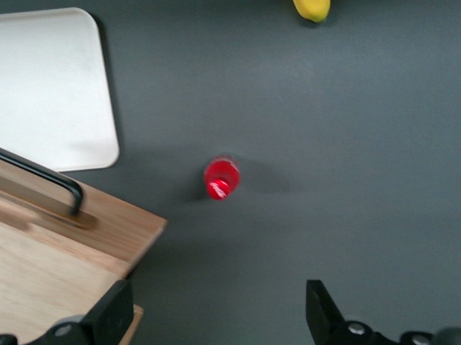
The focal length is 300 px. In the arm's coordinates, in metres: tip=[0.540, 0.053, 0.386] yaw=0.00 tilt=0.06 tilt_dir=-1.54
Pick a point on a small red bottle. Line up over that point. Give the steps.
Small red bottle: pixel (220, 178)
Where the gripper would land: (228, 184)
Offset right in the picture ≈ -0.011 m
Offset up in the picture ≈ 0.008 m
Picture right, in the arm's axes = (cos(yaw), sin(yaw)) = (cos(0.00), sin(0.00)) = (1.000, 0.000)
Picture up, in the arm's axes = (-sin(yaw), cos(yaw)) = (0.000, 1.000)
Move = offset right * picture right + offset up * picture up = -0.011 * (1.000, 0.000) + 0.008 * (0.000, 1.000) = (-0.011, 0.008) m
New position = tip + move = (0.540, 0.053) + (-0.011, 0.008) = (0.529, 0.061) m
Length of the move = sqrt((-0.011)^2 + 0.008^2) = 0.014 m
Lined up already (within 0.02 m)? 0.014 < 0.02, so yes
